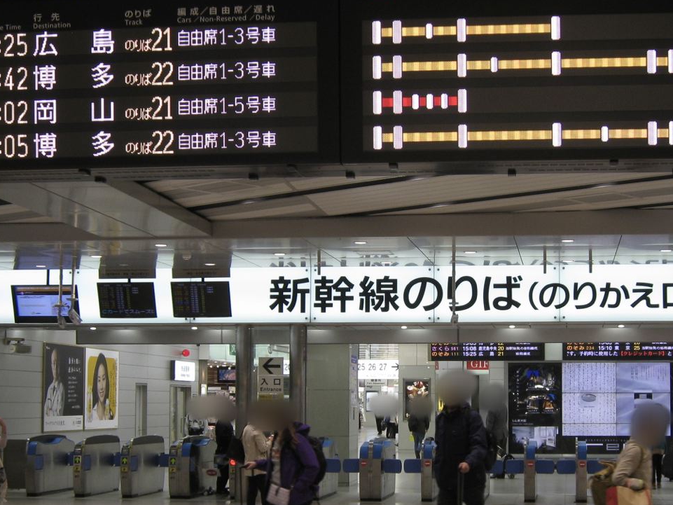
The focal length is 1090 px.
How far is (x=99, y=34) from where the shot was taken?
5.29 meters

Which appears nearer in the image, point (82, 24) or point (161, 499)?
point (82, 24)

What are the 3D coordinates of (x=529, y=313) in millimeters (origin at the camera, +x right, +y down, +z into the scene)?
(2757, 868, 15378)

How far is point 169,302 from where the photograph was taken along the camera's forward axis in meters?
16.7

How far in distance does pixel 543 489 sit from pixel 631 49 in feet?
46.8

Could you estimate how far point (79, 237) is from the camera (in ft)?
40.7

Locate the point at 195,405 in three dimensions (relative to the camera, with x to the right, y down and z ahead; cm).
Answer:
(-186, 204, 1461)

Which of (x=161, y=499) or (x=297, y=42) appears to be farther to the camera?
(x=161, y=499)

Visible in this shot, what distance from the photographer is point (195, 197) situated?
35.0 ft

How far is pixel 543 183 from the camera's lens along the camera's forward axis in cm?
986

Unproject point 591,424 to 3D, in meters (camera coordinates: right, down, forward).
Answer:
(4.45, 3.01, 18.70)

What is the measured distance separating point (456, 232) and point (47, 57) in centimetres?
695

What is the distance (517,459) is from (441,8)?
14.1m

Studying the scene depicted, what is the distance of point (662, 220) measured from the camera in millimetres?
11302

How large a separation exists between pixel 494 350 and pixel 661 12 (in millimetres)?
12037

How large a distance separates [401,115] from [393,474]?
13.1 meters

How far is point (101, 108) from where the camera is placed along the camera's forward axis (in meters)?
5.24

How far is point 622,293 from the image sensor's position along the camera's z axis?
14989 millimetres

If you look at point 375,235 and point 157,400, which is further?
point 157,400

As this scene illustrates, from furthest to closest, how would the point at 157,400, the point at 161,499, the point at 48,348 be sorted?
the point at 157,400 → the point at 48,348 → the point at 161,499

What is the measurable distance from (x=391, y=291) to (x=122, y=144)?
10.6m

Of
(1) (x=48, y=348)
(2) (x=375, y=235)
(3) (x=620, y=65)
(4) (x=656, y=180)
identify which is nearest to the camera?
(3) (x=620, y=65)

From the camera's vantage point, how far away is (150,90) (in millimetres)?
5201
